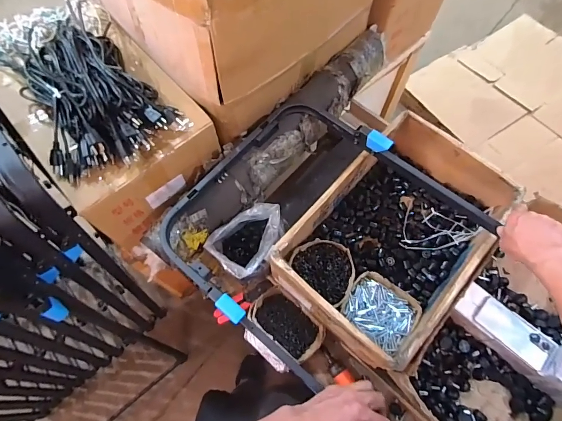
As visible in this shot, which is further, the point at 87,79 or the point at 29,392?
the point at 29,392

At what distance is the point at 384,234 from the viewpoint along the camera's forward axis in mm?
932

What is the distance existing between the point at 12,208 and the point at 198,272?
0.34 m

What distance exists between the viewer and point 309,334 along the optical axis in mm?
848

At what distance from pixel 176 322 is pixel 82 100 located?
1080 millimetres

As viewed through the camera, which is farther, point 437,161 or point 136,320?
point 136,320

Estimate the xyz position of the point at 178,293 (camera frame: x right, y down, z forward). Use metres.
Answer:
(-0.429, 0.345, 1.458)

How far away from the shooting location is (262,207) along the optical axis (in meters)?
0.82

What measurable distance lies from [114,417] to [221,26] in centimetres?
145.0

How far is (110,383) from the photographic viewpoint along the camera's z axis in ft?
4.82

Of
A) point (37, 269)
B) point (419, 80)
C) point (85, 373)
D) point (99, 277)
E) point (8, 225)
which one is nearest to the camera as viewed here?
point (8, 225)

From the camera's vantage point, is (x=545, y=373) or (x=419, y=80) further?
(x=419, y=80)

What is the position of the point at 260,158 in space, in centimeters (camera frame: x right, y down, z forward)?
(-5.0, -12.3, 83.5)

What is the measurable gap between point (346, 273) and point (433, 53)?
5.941 ft

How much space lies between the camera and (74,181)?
0.72 meters

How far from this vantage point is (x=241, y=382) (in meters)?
1.35

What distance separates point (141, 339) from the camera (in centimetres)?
140.2

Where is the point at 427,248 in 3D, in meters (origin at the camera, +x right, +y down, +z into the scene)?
(0.374, 0.096, 0.891)

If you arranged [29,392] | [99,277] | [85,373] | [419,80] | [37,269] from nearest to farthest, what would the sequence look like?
[37,269], [99,277], [29,392], [85,373], [419,80]

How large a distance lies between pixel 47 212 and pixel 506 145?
195.9 cm

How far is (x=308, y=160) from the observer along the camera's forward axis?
1.11m

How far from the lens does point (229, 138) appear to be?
0.88 m

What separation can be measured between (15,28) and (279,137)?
2.369 ft
